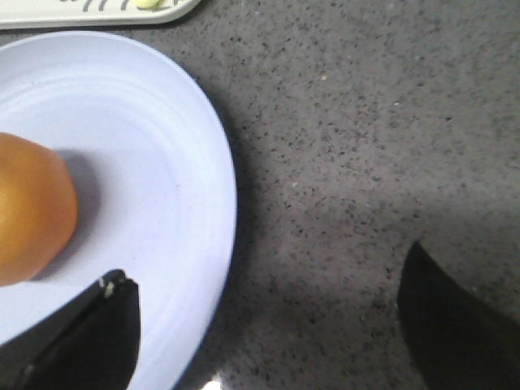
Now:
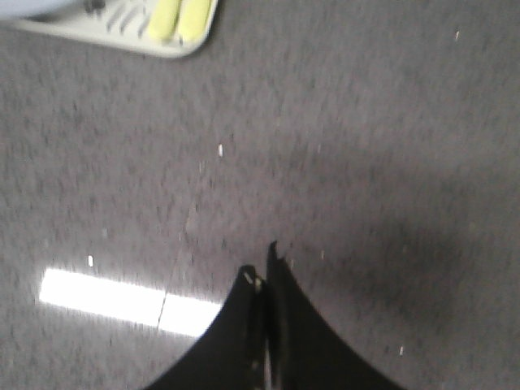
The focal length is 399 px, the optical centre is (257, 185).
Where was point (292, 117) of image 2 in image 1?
[348, 62]
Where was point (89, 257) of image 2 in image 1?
hidden
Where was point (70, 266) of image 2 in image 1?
hidden
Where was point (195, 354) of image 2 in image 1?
on the gripper
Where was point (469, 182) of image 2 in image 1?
out of view
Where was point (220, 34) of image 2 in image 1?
out of view
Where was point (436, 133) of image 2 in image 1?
out of view
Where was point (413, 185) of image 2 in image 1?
out of view
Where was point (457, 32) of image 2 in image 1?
out of view
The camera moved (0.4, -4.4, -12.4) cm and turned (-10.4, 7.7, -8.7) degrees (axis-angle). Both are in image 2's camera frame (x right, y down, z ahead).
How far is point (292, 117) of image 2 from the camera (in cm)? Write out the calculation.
Match in image 1: (348, 62)
Lens distortion: small
With the camera's turn undone = (348, 62) rotated by (10.4, -7.7, 8.7) degrees = (321, -6)
Disparity in y = -6 - 117 = -123 px
Pixels from centre = -6 - 185 = -191 px
Depth = (focal length * move down - pixels from centre * move ahead) / disparity = (399 * (-4.4) - (-191) * (-12.4)) / (-123) = (-1755.6 - 2368.4) / (-123) = -4124 / (-123) = 33.5 cm
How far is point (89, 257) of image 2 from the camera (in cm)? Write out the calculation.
Match in image 1: hidden, so can't triangulate
Depth ~ 32.0 cm
